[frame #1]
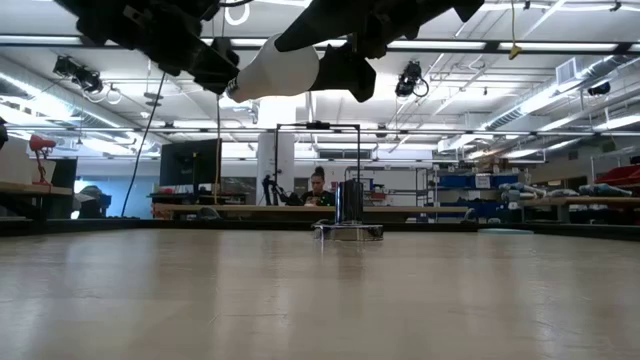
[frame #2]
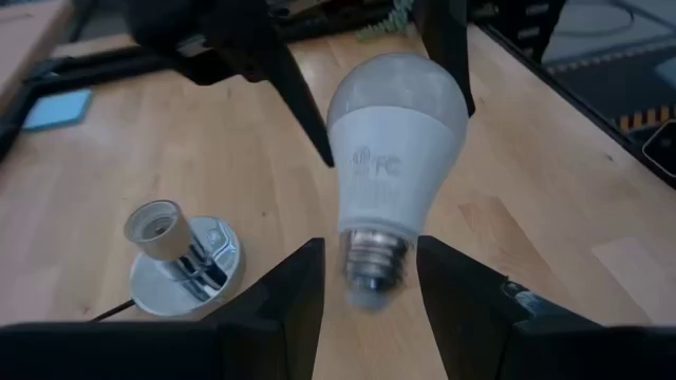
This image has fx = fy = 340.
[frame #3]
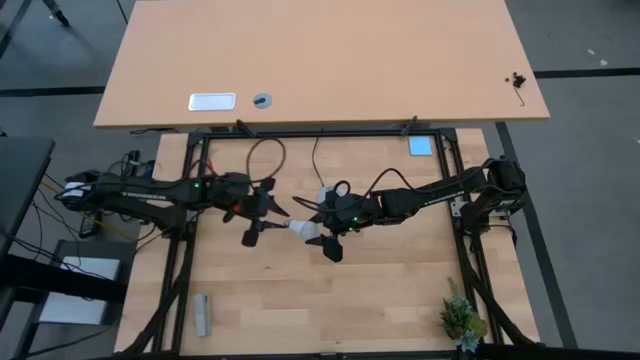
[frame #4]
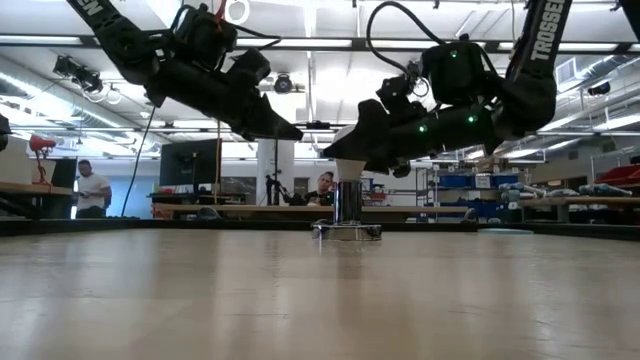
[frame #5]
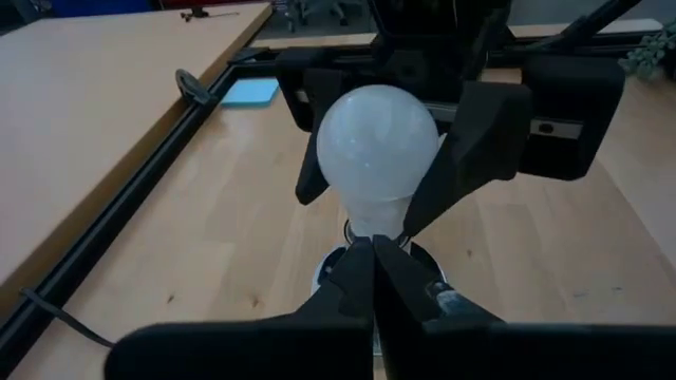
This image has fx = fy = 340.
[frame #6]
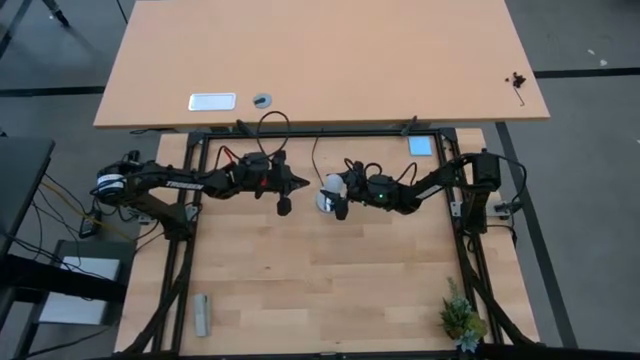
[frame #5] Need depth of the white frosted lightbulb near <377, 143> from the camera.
0.144 m
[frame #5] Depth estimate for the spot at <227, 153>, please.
0.412 m
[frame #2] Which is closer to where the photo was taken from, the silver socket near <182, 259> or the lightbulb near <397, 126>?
The lightbulb
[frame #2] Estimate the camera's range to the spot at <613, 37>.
1.982 m
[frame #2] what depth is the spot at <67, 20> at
0.785 m
